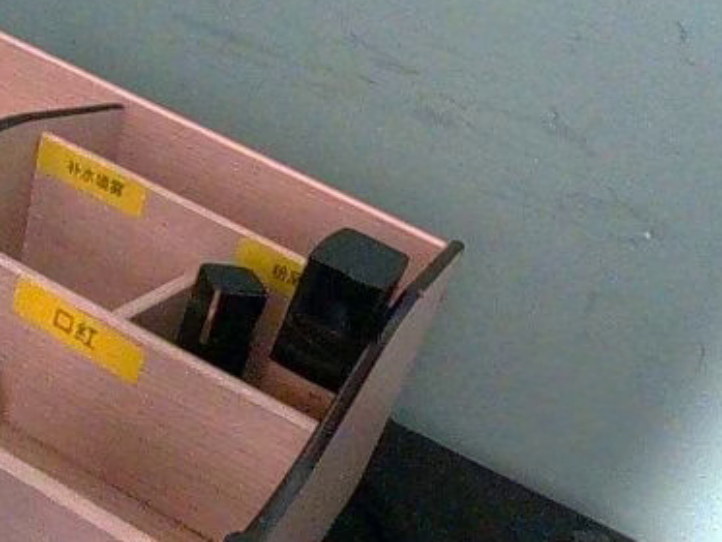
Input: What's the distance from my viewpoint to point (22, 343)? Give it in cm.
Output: Depth: 25 cm.
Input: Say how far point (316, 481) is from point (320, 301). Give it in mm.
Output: About 55 mm.
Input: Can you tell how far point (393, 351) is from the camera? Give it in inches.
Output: It's roughly 10 in from the lens.
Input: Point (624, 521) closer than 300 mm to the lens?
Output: No.
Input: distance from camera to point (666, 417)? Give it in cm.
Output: Its depth is about 40 cm.
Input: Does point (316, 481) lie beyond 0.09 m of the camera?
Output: Yes.
